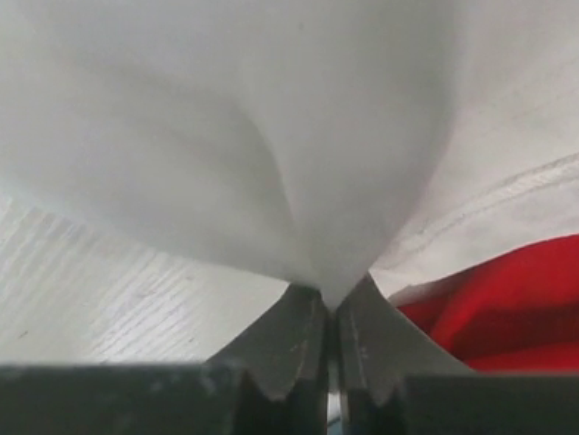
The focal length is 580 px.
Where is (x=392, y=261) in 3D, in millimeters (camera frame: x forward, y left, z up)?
(154, -28, -12)

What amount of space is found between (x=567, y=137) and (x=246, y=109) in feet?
0.214

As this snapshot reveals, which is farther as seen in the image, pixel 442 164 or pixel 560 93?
pixel 442 164

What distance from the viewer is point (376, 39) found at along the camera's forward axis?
0.328 ft

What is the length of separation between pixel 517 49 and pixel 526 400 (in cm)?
8.7

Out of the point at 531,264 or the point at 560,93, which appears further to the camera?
the point at 531,264

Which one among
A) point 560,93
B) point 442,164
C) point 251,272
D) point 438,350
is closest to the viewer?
point 438,350

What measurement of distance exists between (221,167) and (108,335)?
0.077m

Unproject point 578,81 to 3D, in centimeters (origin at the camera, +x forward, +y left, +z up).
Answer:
(10.3, -5.5, 2.6)

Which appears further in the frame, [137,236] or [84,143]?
[137,236]

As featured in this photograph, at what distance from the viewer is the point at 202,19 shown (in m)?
0.097

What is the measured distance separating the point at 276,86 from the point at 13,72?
46mm

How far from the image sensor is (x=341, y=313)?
101 millimetres

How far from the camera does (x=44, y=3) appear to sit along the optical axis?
94 millimetres

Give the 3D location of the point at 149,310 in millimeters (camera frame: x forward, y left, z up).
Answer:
(165, 39, -26)

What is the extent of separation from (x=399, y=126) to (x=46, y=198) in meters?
0.076

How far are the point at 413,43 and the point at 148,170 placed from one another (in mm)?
61

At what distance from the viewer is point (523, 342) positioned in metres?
0.159

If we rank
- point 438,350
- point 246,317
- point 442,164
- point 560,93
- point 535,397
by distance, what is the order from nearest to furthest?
point 535,397 < point 438,350 < point 560,93 < point 442,164 < point 246,317

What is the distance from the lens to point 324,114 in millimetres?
113

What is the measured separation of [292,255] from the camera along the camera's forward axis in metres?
0.142

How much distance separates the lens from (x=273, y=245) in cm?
14.1

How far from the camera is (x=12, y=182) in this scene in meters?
0.121
